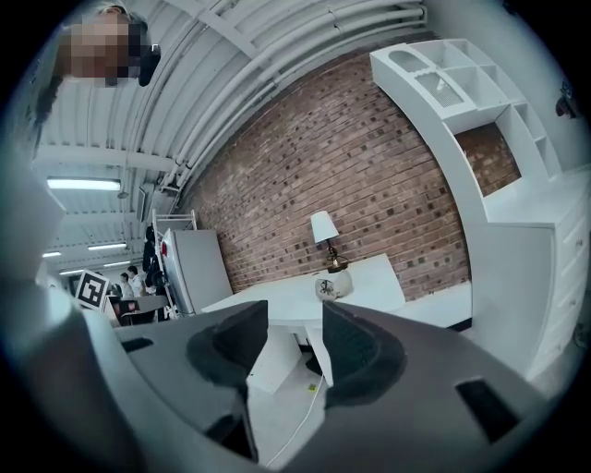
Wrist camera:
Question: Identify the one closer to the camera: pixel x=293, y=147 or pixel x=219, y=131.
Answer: pixel x=293, y=147

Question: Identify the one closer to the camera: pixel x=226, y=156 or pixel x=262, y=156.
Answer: pixel x=262, y=156

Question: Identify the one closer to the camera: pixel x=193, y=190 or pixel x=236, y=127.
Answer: pixel x=236, y=127

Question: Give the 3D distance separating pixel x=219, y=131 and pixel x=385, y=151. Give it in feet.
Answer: 5.5 ft

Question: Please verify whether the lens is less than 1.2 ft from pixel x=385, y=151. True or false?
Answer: false

